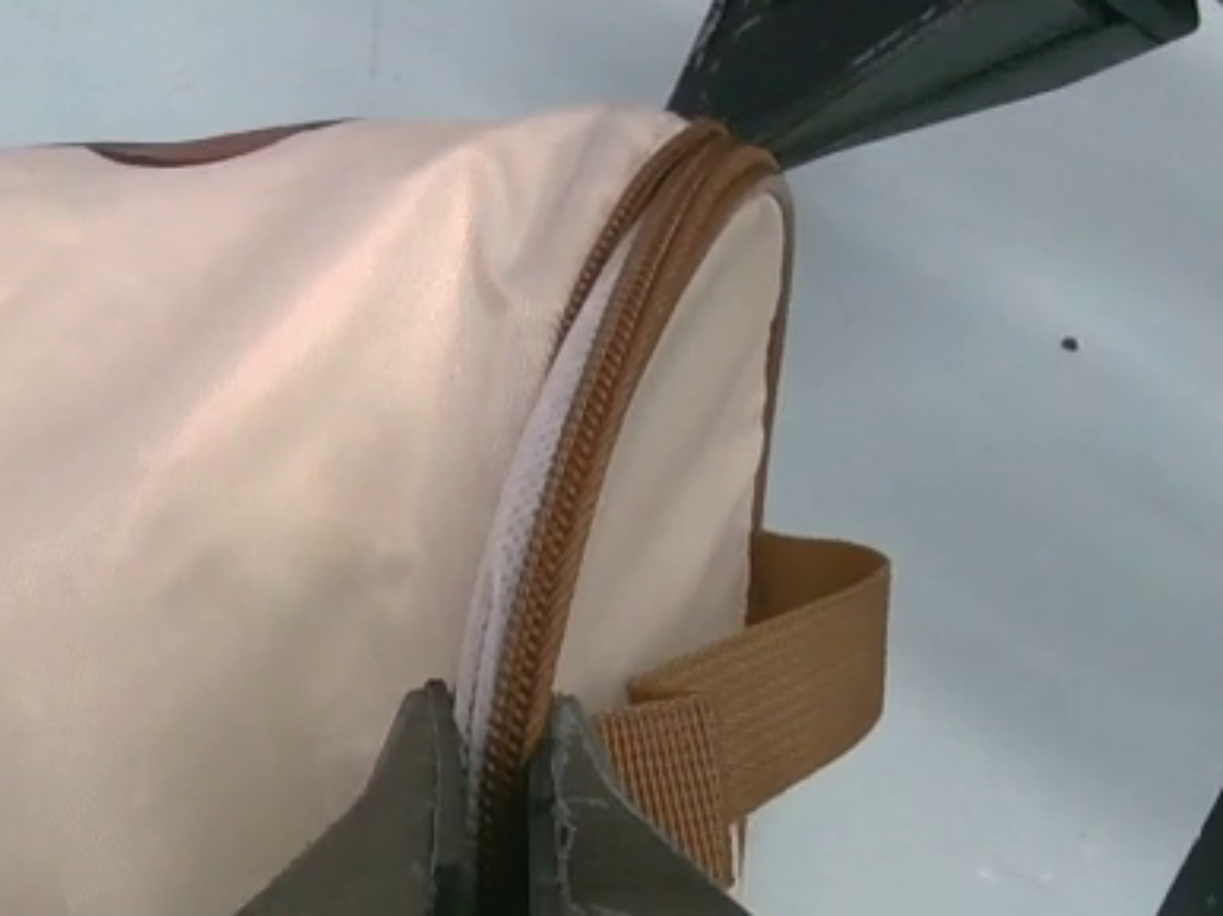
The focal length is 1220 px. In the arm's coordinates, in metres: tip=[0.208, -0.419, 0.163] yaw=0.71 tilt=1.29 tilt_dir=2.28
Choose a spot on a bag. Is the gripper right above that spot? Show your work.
Bag: at (64, 515)
Going straight down, the gripper lands at: (497, 714)
Gap right in the image ≈ -0.053 m
Gap up in the image ≈ 0.024 m
Image right, in the arm's axes = (cos(yaw), sin(yaw)) = (cos(0.71), sin(0.71)) = (0.758, 0.652)
Image up, in the arm's axes = (-sin(yaw), cos(yaw)) = (-0.652, 0.758)
Move = gap right * image right + gap up * image up = -0.053 * (0.758, 0.652) + 0.024 * (-0.652, 0.758) = (-0.056, -0.016) m
Goal = tip + move = (0.208, -0.419) + (-0.056, -0.016) = (0.152, -0.435) m
Distance to move = sqrt((-0.056)^2 + (-0.016)^2) = 0.058 m
Lined up (within 0.02 m)? 0.058 >= 0.02, so no
